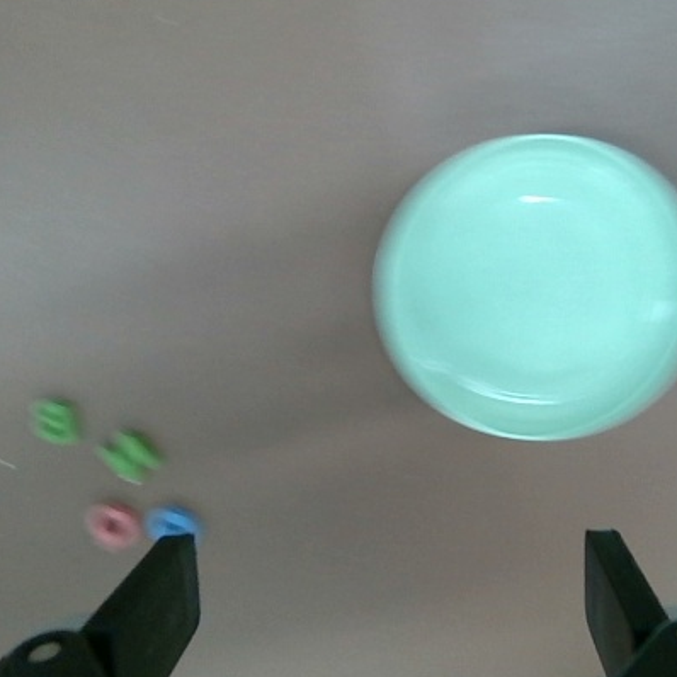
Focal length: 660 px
How far is the mint green plate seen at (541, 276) from where the picture was taken?
A. 28.8 centimeters
B. 12.8 centimeters
C. 43.2 centimeters
D. 19.2 centimeters
C. 43.2 centimeters
does the tool need to go right to center on the mint green plate
A. Yes
B. No
A. Yes
In the gripper frame, how far must I translate up or down so I'm aligned with the mint green plate?
A. up by 4.6 centimeters
B. down by 4.6 centimeters
A. up by 4.6 centimeters
